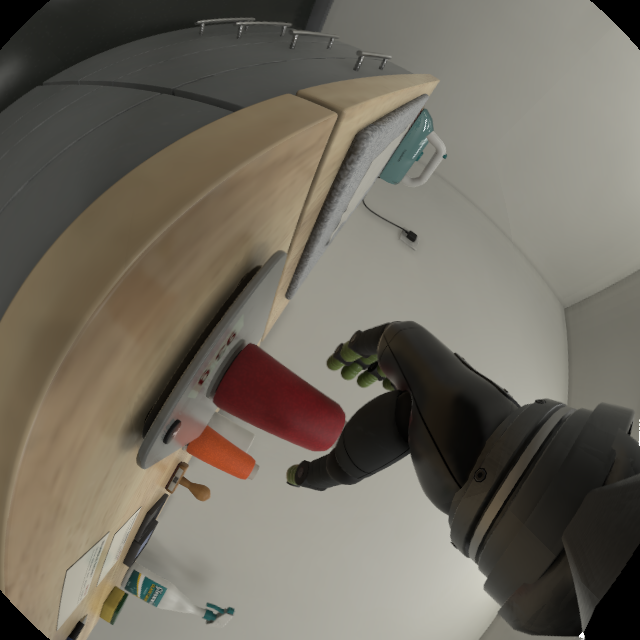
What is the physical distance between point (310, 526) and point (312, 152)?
0.746m

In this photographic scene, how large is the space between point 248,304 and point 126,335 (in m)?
0.084

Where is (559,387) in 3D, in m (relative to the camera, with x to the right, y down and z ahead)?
(1.524, 0.429, 1.048)

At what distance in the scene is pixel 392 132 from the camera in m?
0.263

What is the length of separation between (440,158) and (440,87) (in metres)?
0.836

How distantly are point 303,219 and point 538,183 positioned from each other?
5.385 feet

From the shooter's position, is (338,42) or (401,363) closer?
(401,363)

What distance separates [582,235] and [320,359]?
1.858m

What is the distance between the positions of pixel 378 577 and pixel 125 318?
0.936 m

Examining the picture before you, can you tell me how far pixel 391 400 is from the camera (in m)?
0.093

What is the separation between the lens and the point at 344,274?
79.5cm

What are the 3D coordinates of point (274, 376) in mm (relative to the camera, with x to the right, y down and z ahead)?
(-34, 42, 181)

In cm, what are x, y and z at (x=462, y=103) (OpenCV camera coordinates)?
(76.5, -116.2, 84.1)

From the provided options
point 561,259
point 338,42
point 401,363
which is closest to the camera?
point 401,363

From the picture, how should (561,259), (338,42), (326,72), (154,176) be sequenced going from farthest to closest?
(561,259), (338,42), (326,72), (154,176)

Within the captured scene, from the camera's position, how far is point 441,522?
0.593m

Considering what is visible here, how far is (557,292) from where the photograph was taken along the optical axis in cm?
136.3

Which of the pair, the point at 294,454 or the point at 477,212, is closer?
the point at 294,454

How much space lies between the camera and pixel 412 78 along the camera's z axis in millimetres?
282

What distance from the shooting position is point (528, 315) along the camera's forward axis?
1117mm

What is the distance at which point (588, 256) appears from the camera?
989mm

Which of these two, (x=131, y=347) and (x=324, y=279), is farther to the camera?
(x=324, y=279)

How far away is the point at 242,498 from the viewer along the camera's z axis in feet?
1.613
